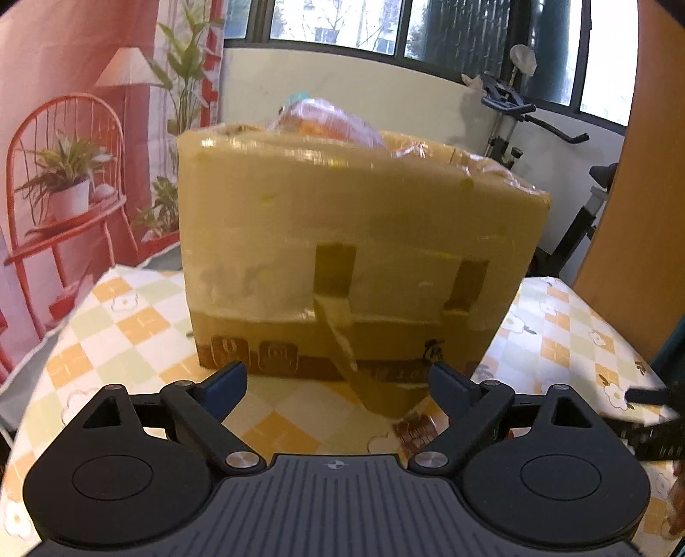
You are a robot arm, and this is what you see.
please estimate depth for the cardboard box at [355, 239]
21.8 centimeters

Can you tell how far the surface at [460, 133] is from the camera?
150.4 centimeters

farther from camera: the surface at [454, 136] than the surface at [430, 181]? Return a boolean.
true

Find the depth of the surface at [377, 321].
25.9 centimeters

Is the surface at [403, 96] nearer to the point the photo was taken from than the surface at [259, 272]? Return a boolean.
false

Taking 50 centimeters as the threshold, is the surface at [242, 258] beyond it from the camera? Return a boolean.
false

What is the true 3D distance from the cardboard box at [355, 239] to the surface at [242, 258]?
8.2 centimeters

